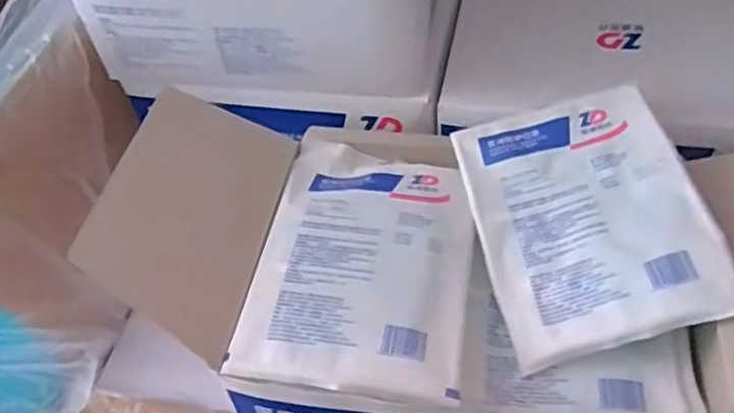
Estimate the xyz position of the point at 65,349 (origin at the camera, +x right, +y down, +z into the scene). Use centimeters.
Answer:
(-22.7, 10.8, 51.5)

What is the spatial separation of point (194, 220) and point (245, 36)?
0.140m

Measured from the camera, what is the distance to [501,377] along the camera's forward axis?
0.394m

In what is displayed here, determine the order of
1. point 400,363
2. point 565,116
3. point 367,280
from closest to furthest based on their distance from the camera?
point 400,363
point 367,280
point 565,116

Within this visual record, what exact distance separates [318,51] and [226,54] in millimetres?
75

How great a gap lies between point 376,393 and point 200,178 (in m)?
0.217

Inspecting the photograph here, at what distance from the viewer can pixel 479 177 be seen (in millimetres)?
458

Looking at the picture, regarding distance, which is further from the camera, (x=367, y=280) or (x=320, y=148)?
(x=320, y=148)

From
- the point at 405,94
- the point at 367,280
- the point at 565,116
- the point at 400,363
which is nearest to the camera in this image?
the point at 400,363

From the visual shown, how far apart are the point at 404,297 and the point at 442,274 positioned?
29 mm

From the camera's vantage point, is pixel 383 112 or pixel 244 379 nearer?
pixel 244 379

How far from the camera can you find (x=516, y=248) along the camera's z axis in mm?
423

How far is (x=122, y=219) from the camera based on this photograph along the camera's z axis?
43.6cm

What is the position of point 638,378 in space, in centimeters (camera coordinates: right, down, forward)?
(15.2, 9.6, 38.4)

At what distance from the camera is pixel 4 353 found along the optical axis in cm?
46.3

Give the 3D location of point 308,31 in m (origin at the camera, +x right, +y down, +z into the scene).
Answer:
(-0.042, -0.124, 0.488)

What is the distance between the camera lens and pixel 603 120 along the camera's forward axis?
458 mm

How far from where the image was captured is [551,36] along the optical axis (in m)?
0.574

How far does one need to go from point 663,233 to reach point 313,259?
0.663ft

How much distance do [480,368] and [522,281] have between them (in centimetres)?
5.7

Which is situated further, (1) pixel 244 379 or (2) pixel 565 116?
(2) pixel 565 116

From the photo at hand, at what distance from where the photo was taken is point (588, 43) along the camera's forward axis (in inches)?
22.04

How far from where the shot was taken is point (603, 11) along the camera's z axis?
1.881ft
